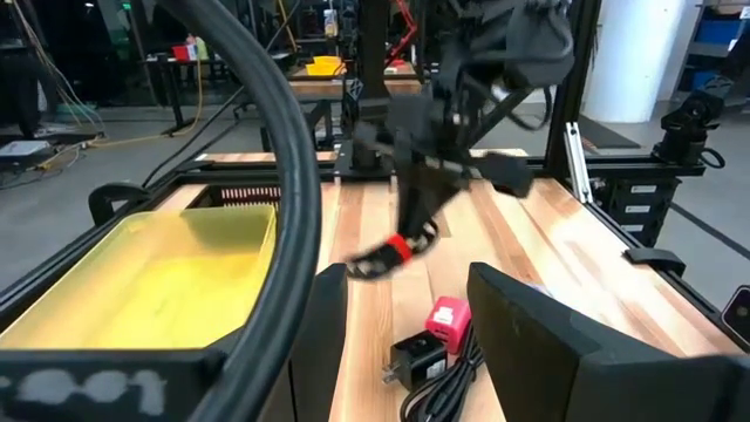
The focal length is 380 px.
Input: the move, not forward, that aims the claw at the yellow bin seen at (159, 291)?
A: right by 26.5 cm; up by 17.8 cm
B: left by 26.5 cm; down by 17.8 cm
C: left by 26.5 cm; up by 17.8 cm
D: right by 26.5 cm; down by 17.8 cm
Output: B: left by 26.5 cm; down by 17.8 cm
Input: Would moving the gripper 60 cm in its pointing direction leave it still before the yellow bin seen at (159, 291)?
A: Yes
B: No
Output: B: No
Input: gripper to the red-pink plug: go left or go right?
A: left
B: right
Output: B: right
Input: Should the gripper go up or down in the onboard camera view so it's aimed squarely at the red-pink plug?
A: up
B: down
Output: B: down
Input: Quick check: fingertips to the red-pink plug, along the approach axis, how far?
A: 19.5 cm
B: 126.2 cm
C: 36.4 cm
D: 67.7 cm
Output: A: 19.5 cm
